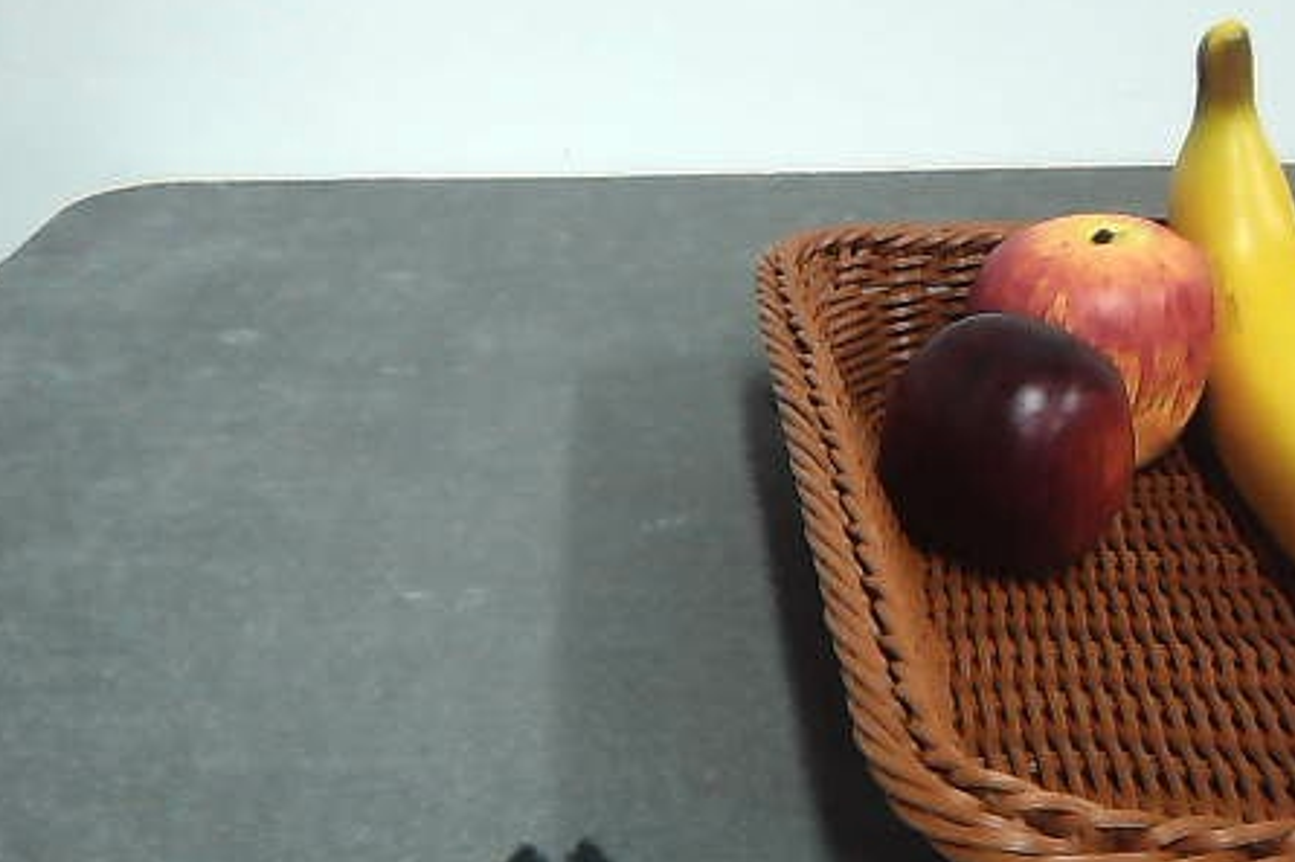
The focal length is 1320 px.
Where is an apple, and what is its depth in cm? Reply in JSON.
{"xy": [1104, 303], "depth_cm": 35.1}
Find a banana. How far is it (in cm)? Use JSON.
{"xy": [1293, 361], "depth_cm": 35.8}
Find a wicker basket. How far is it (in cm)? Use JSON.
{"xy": [974, 799], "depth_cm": 20.9}
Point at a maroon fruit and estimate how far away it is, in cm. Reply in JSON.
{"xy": [1008, 445], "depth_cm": 32.2}
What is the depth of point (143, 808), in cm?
29.8
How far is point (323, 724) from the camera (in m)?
0.322
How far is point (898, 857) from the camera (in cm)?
28.1
